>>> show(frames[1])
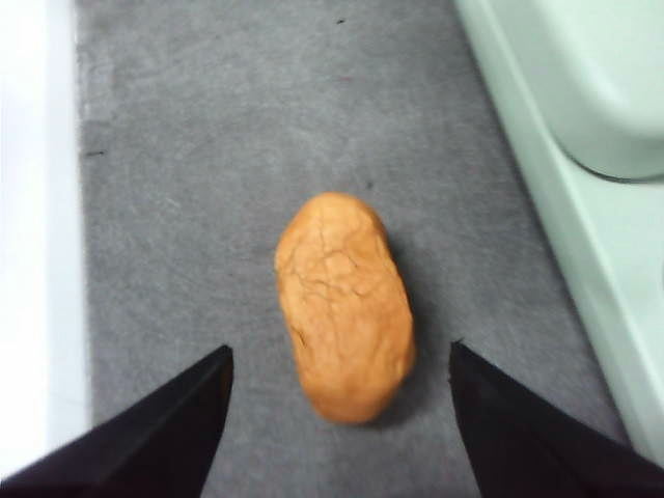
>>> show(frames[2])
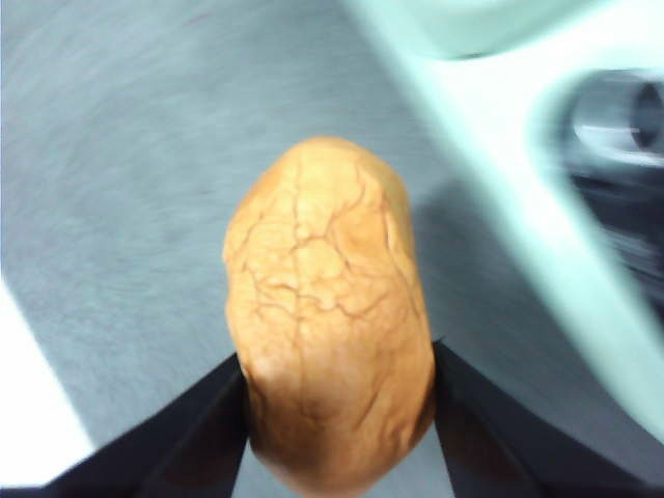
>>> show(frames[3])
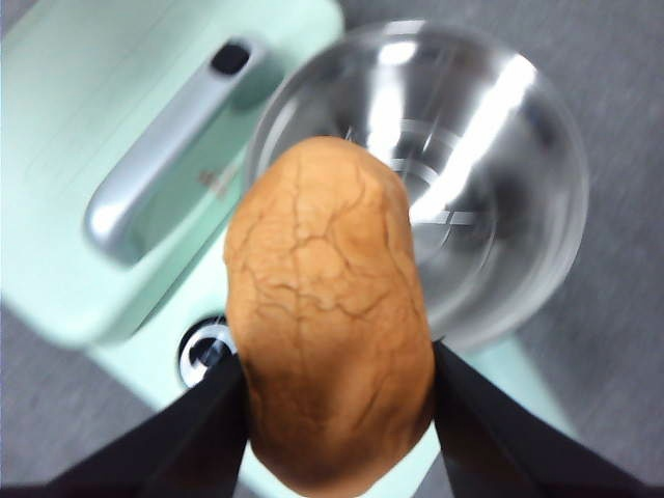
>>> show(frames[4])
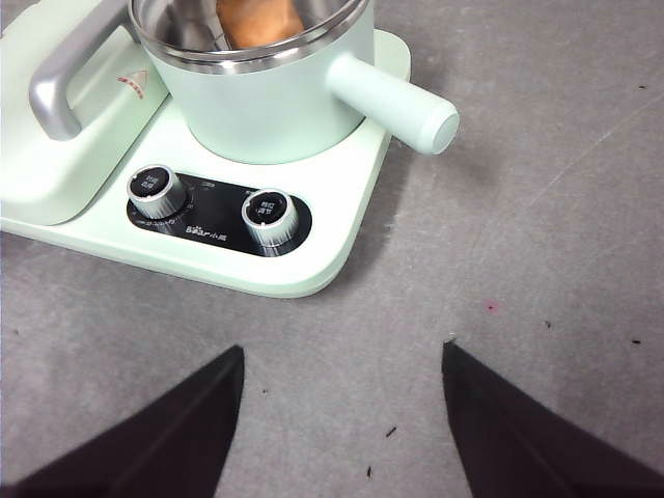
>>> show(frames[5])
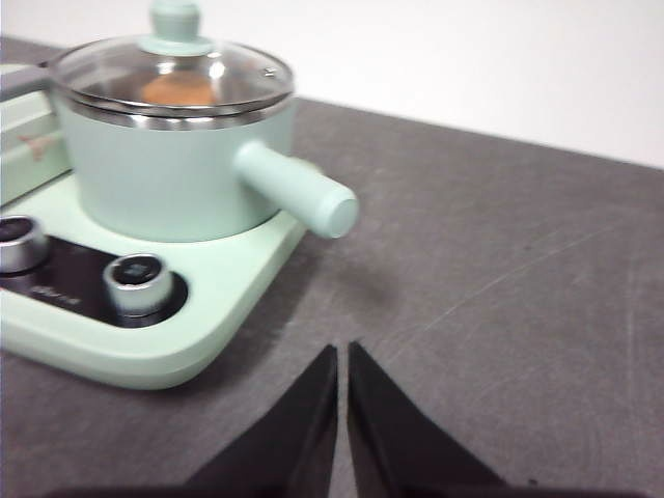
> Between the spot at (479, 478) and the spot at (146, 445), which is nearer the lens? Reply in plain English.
Going with the spot at (479, 478).
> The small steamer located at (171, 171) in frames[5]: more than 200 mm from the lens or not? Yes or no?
yes
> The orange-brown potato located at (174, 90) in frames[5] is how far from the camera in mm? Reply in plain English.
The depth is 273 mm.
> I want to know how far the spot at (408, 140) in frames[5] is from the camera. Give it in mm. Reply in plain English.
Roughly 659 mm from the viewpoint.
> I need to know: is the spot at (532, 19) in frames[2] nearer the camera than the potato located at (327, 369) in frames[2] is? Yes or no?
no
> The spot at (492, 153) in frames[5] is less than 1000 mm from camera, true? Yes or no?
yes
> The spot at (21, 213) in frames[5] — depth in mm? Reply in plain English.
The spot at (21, 213) in frames[5] sits about 322 mm away.
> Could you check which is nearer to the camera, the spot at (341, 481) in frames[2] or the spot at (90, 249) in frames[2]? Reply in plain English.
Looks like the spot at (341, 481) in frames[2].
